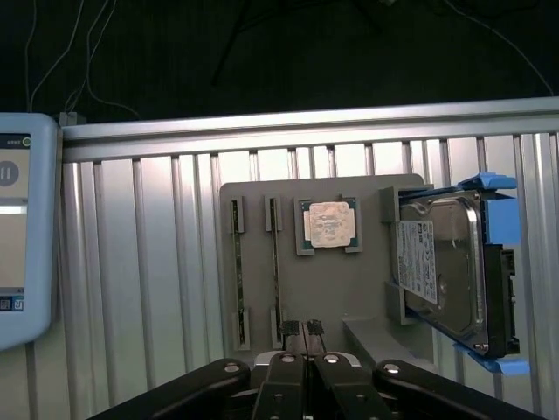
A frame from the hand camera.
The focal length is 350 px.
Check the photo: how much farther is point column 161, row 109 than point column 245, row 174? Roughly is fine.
83 centimetres farther.

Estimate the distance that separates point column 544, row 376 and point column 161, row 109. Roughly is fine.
It's about 120 centimetres.

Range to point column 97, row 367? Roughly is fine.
Around 35 centimetres.

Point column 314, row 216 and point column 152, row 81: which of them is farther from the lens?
Point column 152, row 81.

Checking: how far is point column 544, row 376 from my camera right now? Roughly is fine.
About 36 centimetres.

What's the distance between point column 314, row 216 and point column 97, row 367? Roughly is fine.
Approximately 27 centimetres.

